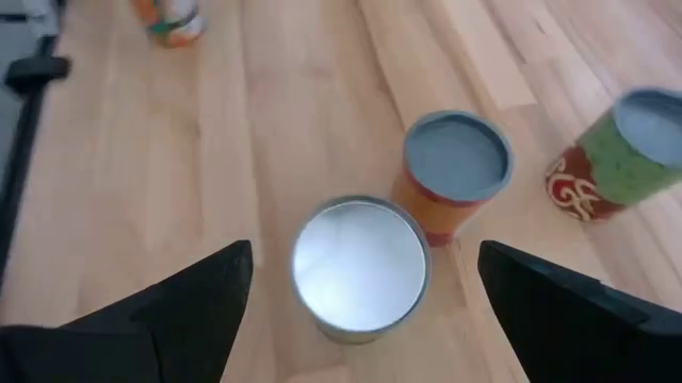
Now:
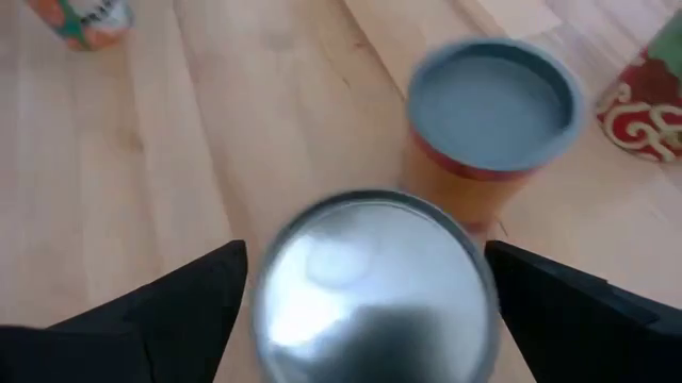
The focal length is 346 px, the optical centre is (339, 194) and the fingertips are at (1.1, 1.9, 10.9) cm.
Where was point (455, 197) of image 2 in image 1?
[426, 213]
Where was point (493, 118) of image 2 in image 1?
[458, 165]
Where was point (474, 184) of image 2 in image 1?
[439, 207]
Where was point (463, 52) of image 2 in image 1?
[443, 118]
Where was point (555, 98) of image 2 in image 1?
[498, 157]
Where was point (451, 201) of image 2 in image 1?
[423, 216]
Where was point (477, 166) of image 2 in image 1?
[441, 194]
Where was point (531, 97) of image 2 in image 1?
[485, 155]
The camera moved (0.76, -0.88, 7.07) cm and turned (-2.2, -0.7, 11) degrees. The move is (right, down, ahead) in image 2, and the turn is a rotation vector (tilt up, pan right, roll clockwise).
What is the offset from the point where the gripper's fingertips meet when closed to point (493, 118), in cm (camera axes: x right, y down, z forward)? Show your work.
Match in image 1: (458, 165)
Lens distortion: small
With the camera's turn undone = (458, 165) rotated by (2.2, 0.7, -11) degrees = (454, 129)
Shift in x = 454 - 493 = -39 px
Pixels from centre = 454 - 339 = 115 px
Depth = (focal length × move right - pixels from centre × move ahead) / shift = (346 × 0.76 - 115 × 7.07) / (-39) = (262.96 - 813.05) / (-39) = -550.09 / (-39) = 14.1 cm
Right of the camera = (x - centre x) × depth / focal length = (493 - 339) × 14.1 / 346 = 6.3 cm
Down from the camera = (y - centre y) × depth / focal length = (118 - 194) × 14.1 / 346 = -3.1 cm
Offset = (right, down, depth) - fingertips = (6.3, -3.1, 14.1) - (1.1, 1.9, 10.9) = (5.2, -5.0, 3.2) cm
Between the fingers? no
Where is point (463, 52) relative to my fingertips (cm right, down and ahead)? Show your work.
Match in image 1: (443, 118)
Lens distortion: small
With the camera's turn undone = (443, 118) rotated by (2.2, 0.7, -11) degrees = (431, 85)
Shift in y = 85 - 52 = 33 px
Pixels from centre = 85 - 194 = -109 px
Depth = (focal length × move down - pixels from centre × move ahead) / shift = (346 × (-0.88) - (-109) × 7.07) / 33 = (-304.48 - (-770.63)) / 33 = 466.15 / 33 = 14.1 cm
Right of the camera = (x - centre x) × depth / focal length = (463 - 339) × 14.1 / 346 = 5.1 cm
Down from the camera = (y - centre y) × depth / focal length = (52 - 194) × 14.1 / 346 = -5.8 cm
Offset = (right, down, depth) - fingertips = (5.1, -5.8, 14.1) - (1.1, 1.9, 10.9) = (4.0, -7.7, 3.2) cm
Between the fingers? no
